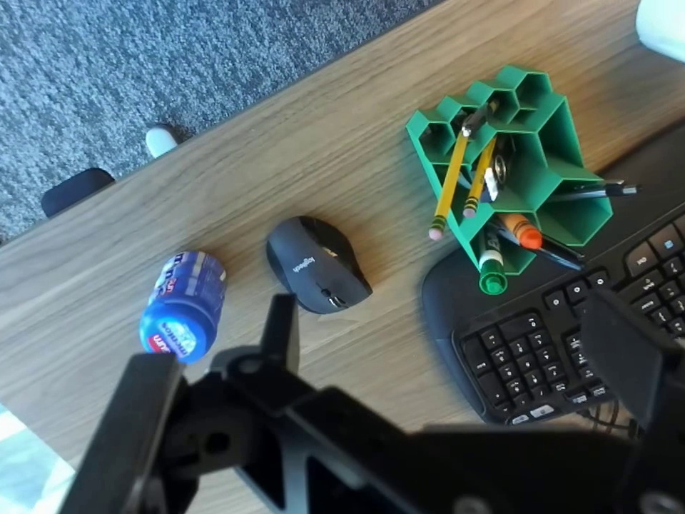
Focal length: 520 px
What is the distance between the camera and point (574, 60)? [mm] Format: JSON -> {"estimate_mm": 413}
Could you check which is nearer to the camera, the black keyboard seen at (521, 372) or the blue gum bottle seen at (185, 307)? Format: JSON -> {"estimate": "blue gum bottle"}
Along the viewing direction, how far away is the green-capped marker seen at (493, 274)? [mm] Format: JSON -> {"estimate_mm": 363}
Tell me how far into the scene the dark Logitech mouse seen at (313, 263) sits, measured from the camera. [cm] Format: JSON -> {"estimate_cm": 43.9}
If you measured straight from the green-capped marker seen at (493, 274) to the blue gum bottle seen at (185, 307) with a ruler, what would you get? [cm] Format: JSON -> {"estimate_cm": 22.2}
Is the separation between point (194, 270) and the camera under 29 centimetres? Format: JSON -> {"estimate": false}
